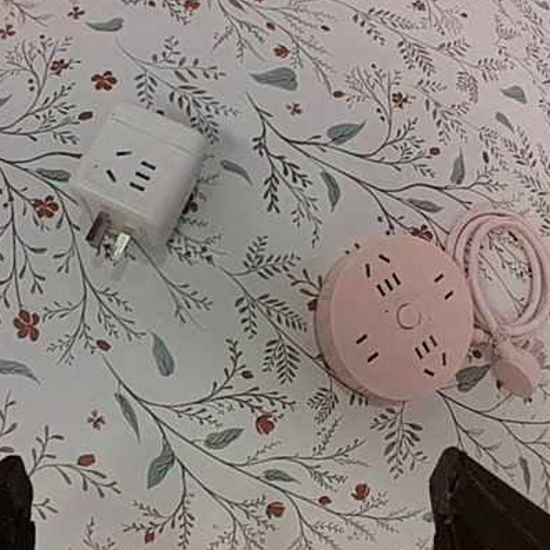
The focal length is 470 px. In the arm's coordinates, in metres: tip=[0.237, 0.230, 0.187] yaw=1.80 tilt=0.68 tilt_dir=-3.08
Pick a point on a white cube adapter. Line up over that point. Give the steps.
White cube adapter: pixel (136, 176)
Going straight down, the gripper lands at: (189, 405)
Gap right in the picture: about -0.029 m
Gap up in the picture: about 0.118 m
Picture right, in the arm's axes = (cos(yaw), sin(yaw)) = (cos(1.80), sin(1.80)) = (-0.227, 0.974)
Picture up, in the arm's axes = (-sin(yaw), cos(yaw)) = (-0.974, -0.227)
Move = gap right * picture right + gap up * picture up = -0.029 * (-0.227, 0.974) + 0.118 * (-0.974, -0.227) = (-0.108, -0.055) m
New position = tip + move = (0.237, 0.230) + (-0.108, -0.055) = (0.129, 0.175) m
Distance to move = sqrt((-0.108)^2 + (-0.055)^2) = 0.121 m
Already lined up (within 0.02 m)? 0.121 >= 0.02, so no
